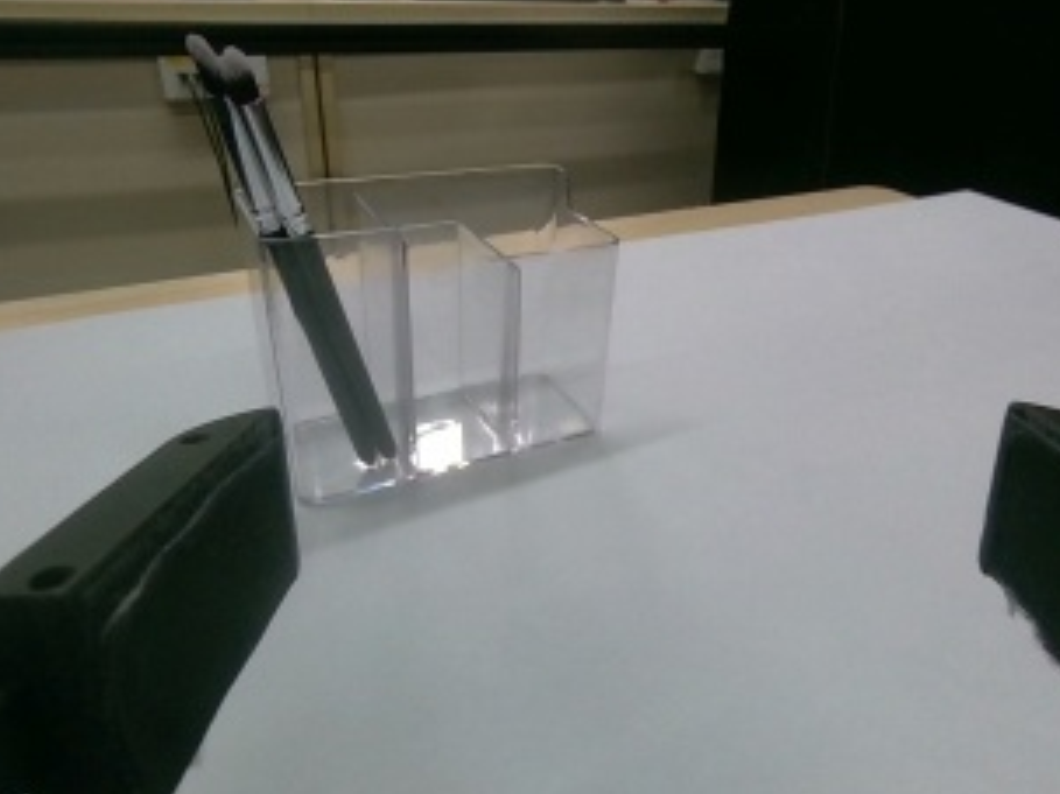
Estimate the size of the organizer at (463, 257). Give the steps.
Real span ~ 12.5 cm
Edge pixels: (269, 345), (611, 321)
Span in the image = sqrt((611 - 269)**2 + (345 - 321)**2) = 343 px
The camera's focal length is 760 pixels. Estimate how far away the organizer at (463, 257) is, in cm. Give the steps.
Depth = focal length * real span / span in the image = 760 * 12.5 / 343 = 27.7 cm
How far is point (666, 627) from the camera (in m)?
0.24
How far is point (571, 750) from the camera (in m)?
0.20
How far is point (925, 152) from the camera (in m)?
1.34
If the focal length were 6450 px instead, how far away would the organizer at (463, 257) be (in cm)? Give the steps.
Depth = focal length * real span / span in the image = 6450 * 12.5 / 343 = 235.1 cm
